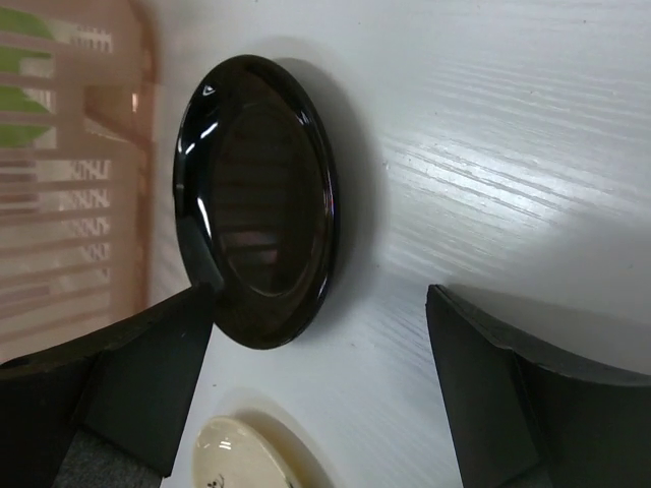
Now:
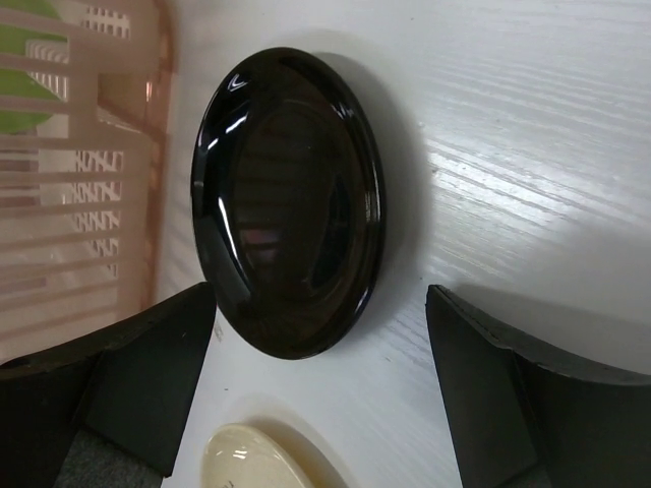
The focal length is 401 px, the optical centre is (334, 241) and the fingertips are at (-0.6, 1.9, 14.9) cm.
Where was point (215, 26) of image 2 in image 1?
[195, 38]
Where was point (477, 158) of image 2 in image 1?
[438, 154]
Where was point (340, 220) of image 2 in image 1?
[304, 218]
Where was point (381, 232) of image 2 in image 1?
[336, 225]
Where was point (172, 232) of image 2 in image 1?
[162, 236]
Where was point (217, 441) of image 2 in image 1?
[206, 434]
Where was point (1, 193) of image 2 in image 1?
[3, 206]
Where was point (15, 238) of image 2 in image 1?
[15, 245]
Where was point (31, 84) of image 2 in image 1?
[25, 100]
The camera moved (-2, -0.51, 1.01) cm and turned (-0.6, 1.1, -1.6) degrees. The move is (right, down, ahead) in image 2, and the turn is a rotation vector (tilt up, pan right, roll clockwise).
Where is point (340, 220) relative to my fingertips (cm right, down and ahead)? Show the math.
Same point in image 1: (304, 218)
Lens distortion: small
With the camera's turn undone = (304, 218) rotated by (0.6, -1.1, 1.6) degrees = (297, 213)
Shift in x = 297 − 340 = -43 px
Pixels from centre = 297 − 334 = -37 px
Depth = (focal length × move right − pixels from centre × move ahead) / shift = (401 × (-2) − (-37) × 1.01) / (-43) = (-802 − (-37.37)) / (-43) = -764.63 / (-43) = 17.8 cm
Right of the camera = (x − centre x) × depth / focal length = (340 − 334) × 17.8 / 401 = 0.3 cm
Down from the camera = (y − centre y) × depth / focal length = (220 − 241) × 17.8 / 401 = -0.9 cm
Offset = (right, down, depth) − fingertips = (0.3, -0.9, 17.8) − (-0.6, 1.9, 14.9) = (0.9, -2.8, 2.9) cm
Would closing now pinch that exact spot? no
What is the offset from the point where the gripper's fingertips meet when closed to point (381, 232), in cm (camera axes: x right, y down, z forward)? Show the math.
Same point in image 1: (336, 225)
Lens distortion: small
With the camera's turn undone = (336, 225) rotated by (0.6, -1.1, 1.6) degrees = (329, 221)
Shift in x = 329 − 381 = -52 px
Pixels from centre = 329 − 334 = -5 px
Depth = (focal length × move right − pixels from centre × move ahead) / shift = (401 × (-2) − (-5) × 1.01) / (-52) = (-802 − (-5.05)) / (-52) = -796.95 / (-52) = 15.3 cm
Right of the camera = (x − centre x) × depth / focal length = (381 − 334) × 15.3 / 401 = 1.8 cm
Down from the camera = (y − centre y) × depth / focal length = (232 − 241) × 15.3 / 401 = -0.3 cm
Offset = (right, down, depth) − fingertips = (1.8, -0.3, 15.3) − (-0.6, 1.9, 14.9) = (2.4, -2.2, 0.4) cm
Would closing now pinch that exact spot? no
